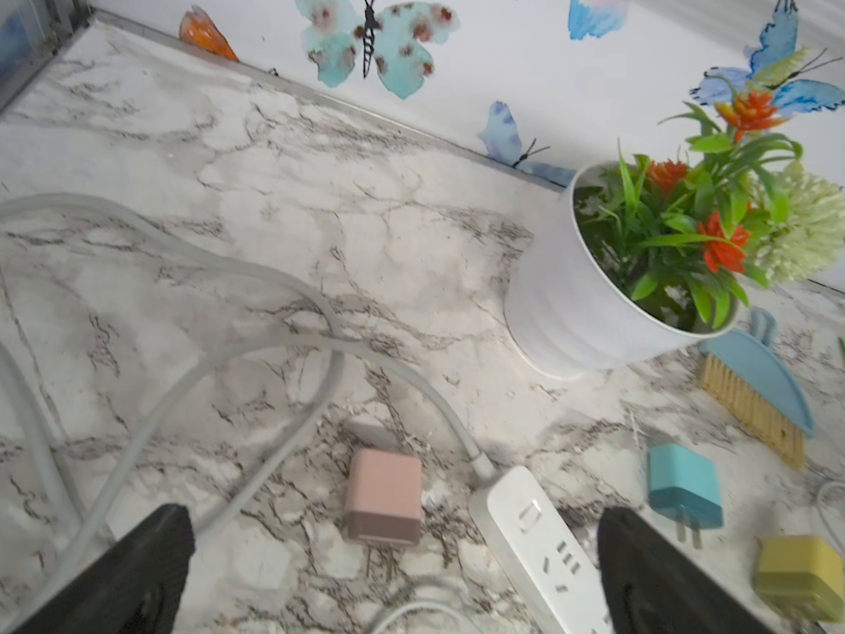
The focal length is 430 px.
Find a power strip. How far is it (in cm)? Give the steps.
Position in the image: (538, 545)
Opposite edges: (514, 587), (580, 545)
Apparent size = √((580 - 514)² + (587 - 545)²) = 78 px
Actual size ≈ 4.7 cm
Depth = focal length · actual size / apparent size = 430 · 4.7 / 78 = 25.9 cm
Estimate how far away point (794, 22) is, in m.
0.340
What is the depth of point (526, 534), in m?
0.256
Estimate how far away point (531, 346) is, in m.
0.330
